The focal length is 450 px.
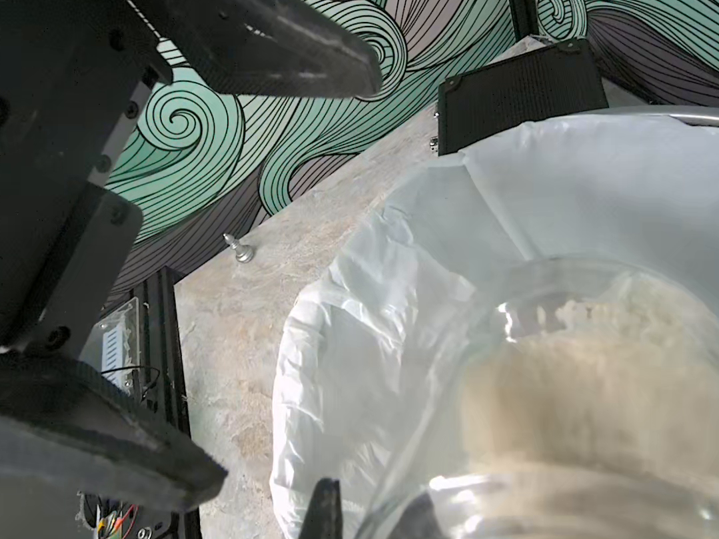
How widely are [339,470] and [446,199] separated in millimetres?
144

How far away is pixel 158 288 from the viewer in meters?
0.808

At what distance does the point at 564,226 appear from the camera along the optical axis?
0.870 ft

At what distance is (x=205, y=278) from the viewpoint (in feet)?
2.571

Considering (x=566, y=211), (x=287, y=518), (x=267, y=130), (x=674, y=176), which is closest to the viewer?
(x=287, y=518)

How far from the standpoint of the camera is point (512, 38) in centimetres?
78.7

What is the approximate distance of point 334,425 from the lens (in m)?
0.215

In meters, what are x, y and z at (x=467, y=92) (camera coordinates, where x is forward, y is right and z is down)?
(0.612, 0.152, -0.230)

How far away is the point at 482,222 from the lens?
0.868ft

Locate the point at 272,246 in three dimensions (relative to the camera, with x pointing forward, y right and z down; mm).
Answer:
(750, -141, -38)

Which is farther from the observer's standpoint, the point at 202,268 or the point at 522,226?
the point at 202,268

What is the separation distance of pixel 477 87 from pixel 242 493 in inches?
22.31

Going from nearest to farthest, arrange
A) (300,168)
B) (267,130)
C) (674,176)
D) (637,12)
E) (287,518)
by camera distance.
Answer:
(287,518) → (674,176) → (637,12) → (267,130) → (300,168)

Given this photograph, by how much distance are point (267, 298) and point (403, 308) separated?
0.479 m

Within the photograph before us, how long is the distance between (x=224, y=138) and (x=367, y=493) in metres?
0.616

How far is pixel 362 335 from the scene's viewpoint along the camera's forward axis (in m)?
0.233

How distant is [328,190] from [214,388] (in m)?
0.341

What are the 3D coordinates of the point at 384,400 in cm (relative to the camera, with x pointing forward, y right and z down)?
(23.7, 1.4, 6.3)

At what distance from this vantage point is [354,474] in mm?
216

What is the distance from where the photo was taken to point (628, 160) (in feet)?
0.747

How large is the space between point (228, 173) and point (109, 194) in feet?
2.100

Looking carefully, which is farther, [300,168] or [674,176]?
[300,168]

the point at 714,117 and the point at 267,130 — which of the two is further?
the point at 267,130
